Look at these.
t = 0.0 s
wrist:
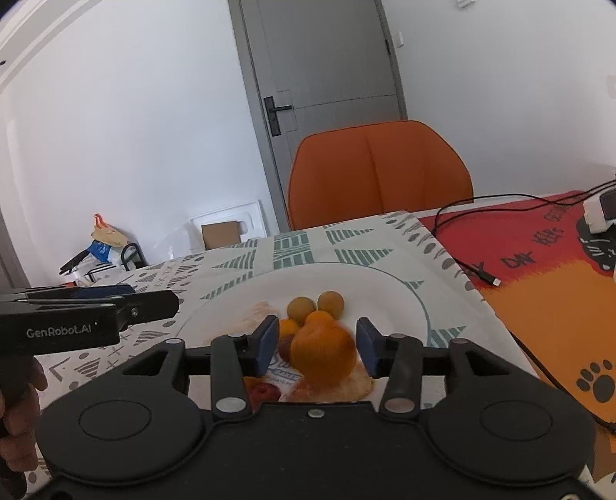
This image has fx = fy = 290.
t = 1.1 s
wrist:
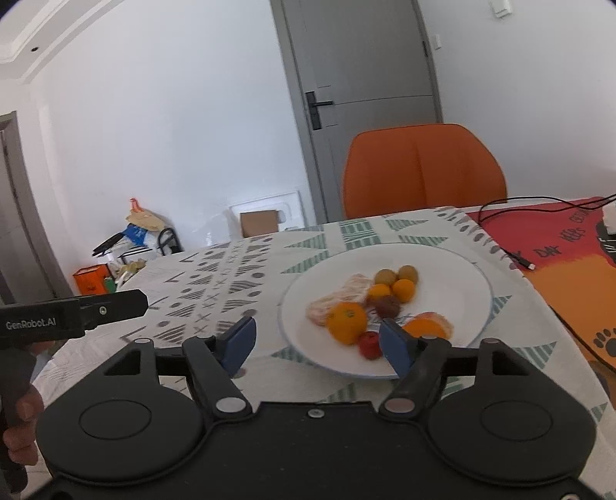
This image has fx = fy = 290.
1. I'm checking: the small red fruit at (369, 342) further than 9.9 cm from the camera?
Yes
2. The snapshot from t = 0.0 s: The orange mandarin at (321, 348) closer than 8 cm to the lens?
No
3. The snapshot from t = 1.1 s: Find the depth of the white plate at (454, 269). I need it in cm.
About 28.3 cm from the camera.
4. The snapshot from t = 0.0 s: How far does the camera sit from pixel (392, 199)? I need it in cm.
Roughly 71.8 cm from the viewpoint.
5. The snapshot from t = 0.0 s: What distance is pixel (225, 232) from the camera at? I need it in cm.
Roughly 165.0 cm.
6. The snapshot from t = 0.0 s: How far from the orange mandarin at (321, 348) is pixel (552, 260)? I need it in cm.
It's about 32.3 cm.
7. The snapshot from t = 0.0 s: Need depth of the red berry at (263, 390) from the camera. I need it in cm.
Roughly 17.5 cm from the viewpoint.
